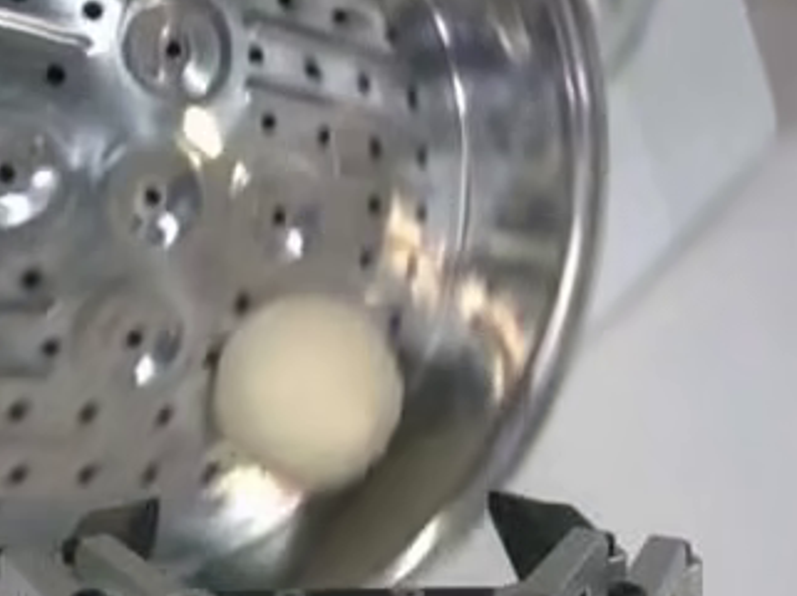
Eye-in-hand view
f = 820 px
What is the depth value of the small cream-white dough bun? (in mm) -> 291
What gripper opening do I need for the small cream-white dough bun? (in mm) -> 68
